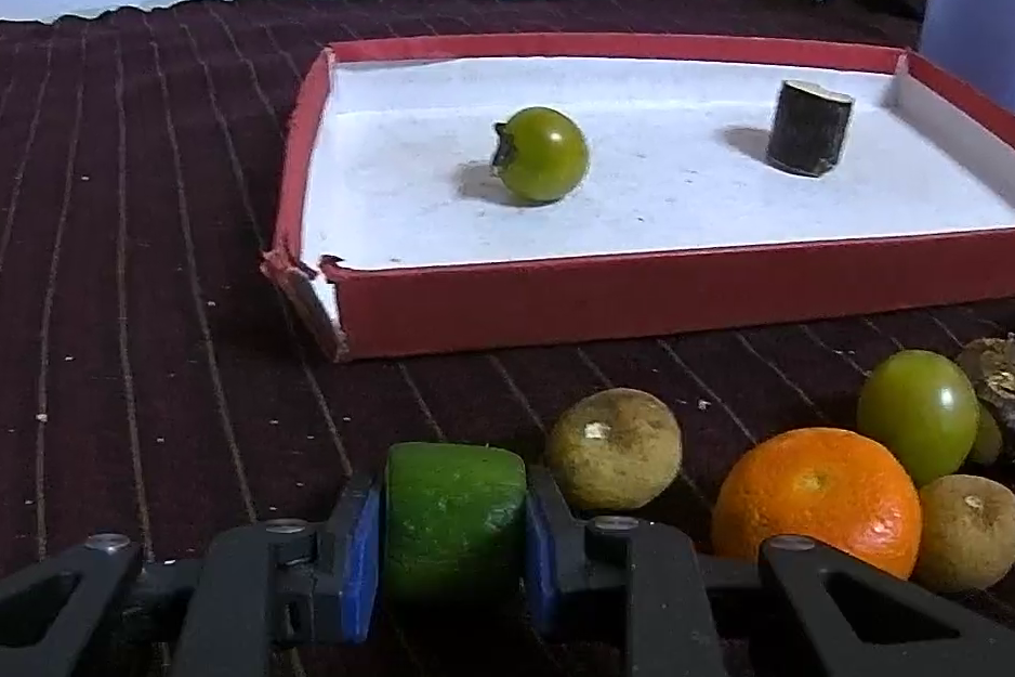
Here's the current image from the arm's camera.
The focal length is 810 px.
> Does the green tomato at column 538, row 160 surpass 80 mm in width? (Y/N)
N
